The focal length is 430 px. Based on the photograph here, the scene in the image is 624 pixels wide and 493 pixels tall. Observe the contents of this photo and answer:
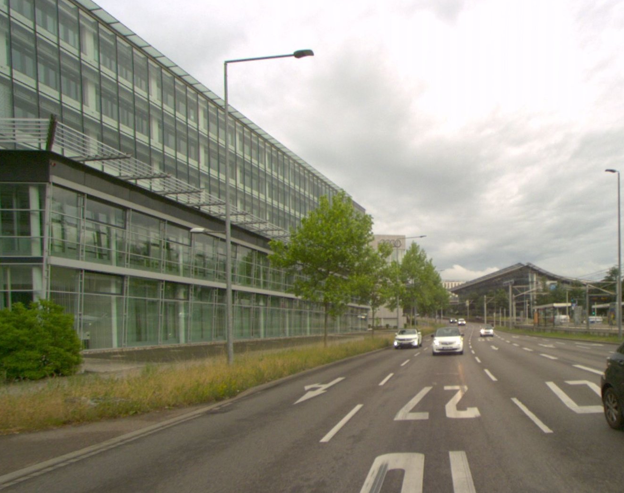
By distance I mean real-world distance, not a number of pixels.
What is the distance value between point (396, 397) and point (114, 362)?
15.5 meters

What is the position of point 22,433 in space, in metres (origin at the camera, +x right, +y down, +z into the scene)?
(-4.58, 3.14, 8.17)

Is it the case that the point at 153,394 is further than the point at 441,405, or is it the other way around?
the point at 153,394

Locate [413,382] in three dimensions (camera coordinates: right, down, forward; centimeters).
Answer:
(303, 400, 1218)

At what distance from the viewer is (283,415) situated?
28.7 ft

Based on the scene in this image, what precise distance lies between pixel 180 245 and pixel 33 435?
22907 millimetres

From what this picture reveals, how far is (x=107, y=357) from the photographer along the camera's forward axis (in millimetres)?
22754

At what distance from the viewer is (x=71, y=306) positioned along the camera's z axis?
91.4 feet

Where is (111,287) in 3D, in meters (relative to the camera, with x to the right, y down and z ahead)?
(-10.02, 2.45, 26.61)

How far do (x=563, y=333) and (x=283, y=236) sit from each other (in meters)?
29.0

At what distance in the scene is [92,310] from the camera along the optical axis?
27.2 meters

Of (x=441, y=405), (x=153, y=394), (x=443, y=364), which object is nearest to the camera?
(x=441, y=405)

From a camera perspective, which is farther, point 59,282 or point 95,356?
point 59,282

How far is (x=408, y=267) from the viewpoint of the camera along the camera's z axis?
51.2 m

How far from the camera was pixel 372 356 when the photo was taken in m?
24.9

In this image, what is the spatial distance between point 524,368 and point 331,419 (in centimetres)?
934

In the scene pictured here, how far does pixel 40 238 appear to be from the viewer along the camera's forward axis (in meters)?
22.9

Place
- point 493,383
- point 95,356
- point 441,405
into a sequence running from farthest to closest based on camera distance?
point 95,356 > point 493,383 > point 441,405

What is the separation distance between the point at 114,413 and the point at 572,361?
15.4 m

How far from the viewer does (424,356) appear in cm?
2200

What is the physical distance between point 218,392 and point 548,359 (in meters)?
13.5

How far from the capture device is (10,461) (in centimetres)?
676
